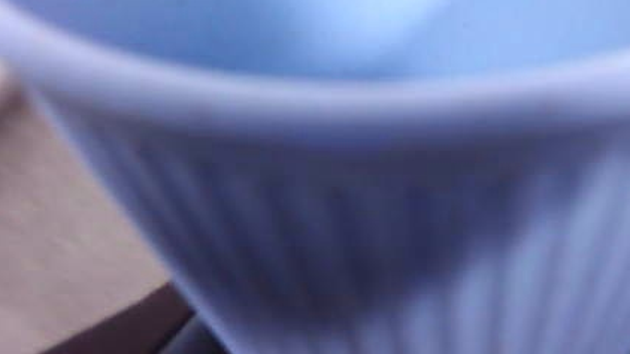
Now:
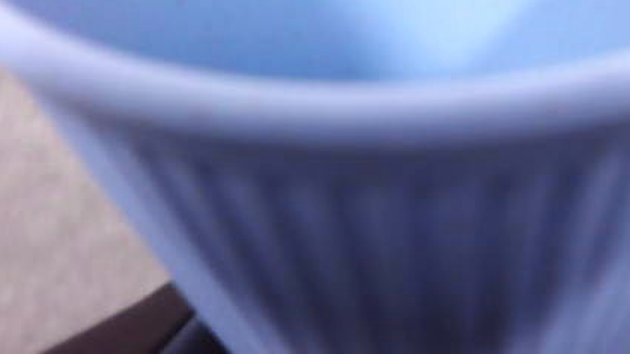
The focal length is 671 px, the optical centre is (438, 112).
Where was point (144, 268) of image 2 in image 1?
hidden
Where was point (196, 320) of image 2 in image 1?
on the gripper
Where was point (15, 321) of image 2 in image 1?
hidden
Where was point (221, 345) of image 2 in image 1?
on the gripper
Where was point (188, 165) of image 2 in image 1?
on the gripper
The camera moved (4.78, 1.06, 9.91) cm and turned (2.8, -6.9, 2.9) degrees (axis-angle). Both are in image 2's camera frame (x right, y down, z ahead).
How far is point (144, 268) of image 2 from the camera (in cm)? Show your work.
In image 1: hidden, so can't triangulate
Estimated depth ~ 16.0 cm
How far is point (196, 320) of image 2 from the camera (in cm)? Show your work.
In image 1: it moves with the camera, so can't triangulate
Estimated depth ~ 9.3 cm
